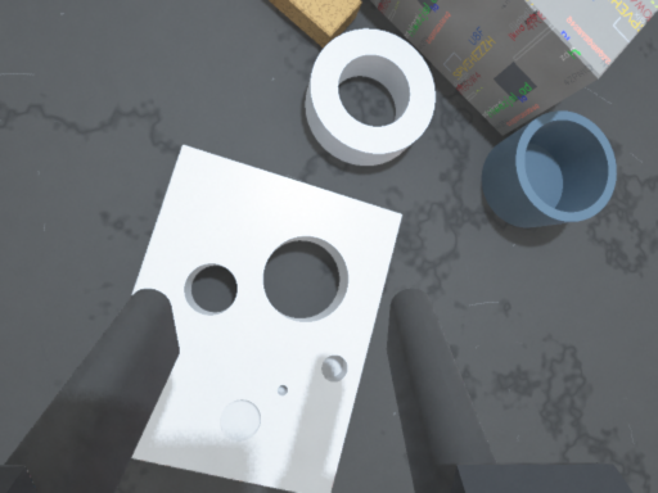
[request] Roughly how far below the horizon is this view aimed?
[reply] 79 degrees
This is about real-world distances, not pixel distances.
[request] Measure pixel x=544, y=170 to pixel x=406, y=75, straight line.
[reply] 85 mm
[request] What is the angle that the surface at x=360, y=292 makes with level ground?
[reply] 0 degrees
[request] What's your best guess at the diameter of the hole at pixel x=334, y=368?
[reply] 11 mm
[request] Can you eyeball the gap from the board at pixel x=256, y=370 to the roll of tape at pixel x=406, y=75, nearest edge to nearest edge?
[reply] 20 mm
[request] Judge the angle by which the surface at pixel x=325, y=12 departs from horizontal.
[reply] 0 degrees
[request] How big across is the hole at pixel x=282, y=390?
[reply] 4 mm
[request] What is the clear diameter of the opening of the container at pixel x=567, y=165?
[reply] 40 mm
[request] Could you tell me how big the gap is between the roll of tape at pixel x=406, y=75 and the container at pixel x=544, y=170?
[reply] 37 mm
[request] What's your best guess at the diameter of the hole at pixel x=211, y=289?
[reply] 20 mm
